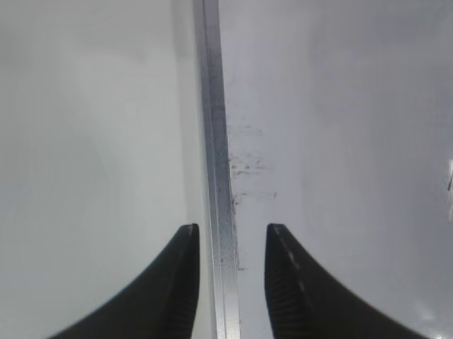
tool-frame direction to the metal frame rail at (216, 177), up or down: down
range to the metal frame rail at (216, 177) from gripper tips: 13.8 cm
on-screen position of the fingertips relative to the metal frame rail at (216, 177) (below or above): below
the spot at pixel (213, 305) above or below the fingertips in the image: below
